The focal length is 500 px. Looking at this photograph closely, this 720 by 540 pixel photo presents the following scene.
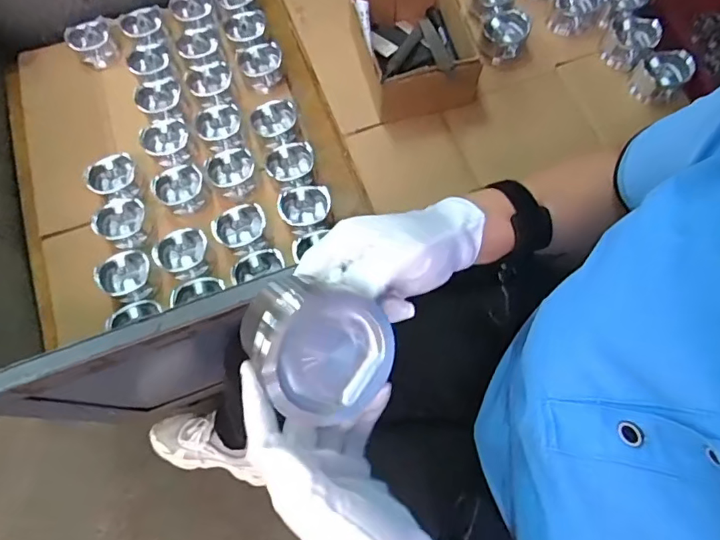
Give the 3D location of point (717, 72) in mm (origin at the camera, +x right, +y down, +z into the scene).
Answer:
(960, -530, 1343)

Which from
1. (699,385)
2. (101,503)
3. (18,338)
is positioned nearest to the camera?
(699,385)

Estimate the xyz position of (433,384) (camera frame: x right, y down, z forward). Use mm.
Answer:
(81, 126, 557)

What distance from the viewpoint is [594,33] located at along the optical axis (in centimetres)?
80.9

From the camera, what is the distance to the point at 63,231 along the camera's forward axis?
2.582ft

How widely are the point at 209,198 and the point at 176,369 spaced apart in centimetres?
32.7

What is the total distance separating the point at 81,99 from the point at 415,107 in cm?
57.3

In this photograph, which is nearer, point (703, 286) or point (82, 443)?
point (703, 286)

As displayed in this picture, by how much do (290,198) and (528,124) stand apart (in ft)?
1.250

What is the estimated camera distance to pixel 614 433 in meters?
0.249

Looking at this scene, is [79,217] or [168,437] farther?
[168,437]

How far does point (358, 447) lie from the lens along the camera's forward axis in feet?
1.160

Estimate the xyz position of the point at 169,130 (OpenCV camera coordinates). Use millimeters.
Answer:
(-303, -222, 804)

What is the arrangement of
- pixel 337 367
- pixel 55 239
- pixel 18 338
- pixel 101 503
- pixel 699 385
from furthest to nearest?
pixel 101 503 > pixel 55 239 > pixel 18 338 > pixel 337 367 > pixel 699 385

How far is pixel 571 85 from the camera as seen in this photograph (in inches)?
31.33

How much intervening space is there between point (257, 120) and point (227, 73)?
0.103 metres

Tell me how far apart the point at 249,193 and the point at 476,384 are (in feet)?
1.521

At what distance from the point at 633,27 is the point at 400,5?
1.191 feet

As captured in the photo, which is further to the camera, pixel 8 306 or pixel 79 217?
pixel 79 217

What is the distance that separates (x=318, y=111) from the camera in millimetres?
845

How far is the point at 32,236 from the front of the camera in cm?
79.9

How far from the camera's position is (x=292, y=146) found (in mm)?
776

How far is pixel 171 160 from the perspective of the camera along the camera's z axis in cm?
79.8
